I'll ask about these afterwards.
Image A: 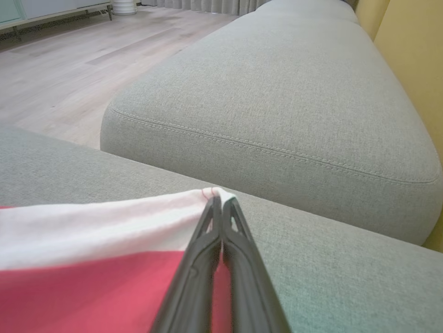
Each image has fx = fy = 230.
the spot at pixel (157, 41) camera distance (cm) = 198
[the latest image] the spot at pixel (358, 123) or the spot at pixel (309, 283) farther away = spot at pixel (358, 123)
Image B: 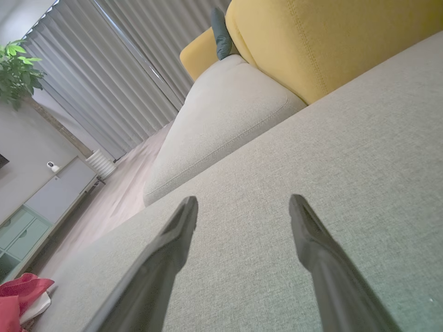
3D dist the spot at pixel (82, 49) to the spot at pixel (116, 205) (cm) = 262
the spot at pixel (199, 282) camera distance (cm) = 22
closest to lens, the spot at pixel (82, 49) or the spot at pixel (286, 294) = spot at pixel (286, 294)
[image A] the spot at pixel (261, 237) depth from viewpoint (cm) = 16
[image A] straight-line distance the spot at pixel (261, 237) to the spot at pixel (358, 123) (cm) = 27
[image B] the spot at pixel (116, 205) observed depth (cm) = 210
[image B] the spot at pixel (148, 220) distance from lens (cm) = 41
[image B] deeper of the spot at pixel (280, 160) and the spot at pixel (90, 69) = spot at pixel (90, 69)
